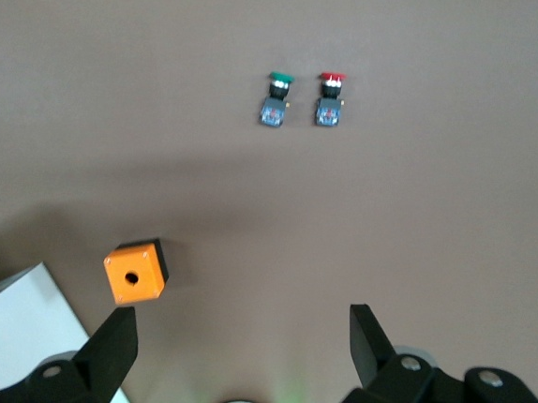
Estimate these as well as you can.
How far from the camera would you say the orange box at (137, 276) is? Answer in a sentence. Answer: The orange box at (137, 276) has a depth from the camera of 570 mm.
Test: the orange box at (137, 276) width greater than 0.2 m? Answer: no
